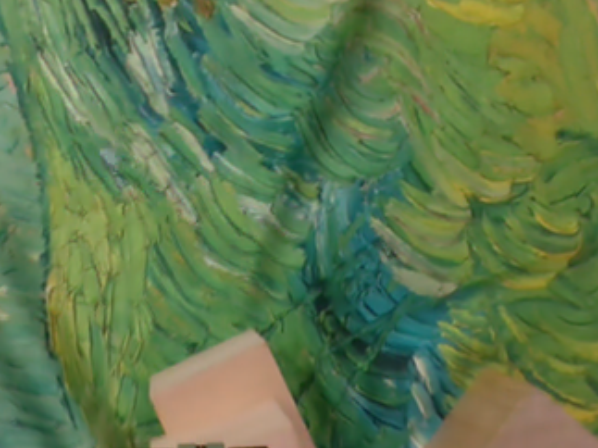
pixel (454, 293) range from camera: 46.8 cm.
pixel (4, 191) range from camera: 42.4 cm.
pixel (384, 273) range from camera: 46.2 cm.
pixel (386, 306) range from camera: 46.2 cm.
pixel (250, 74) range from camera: 44.9 cm.
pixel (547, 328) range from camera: 47.5 cm.
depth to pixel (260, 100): 44.9 cm.
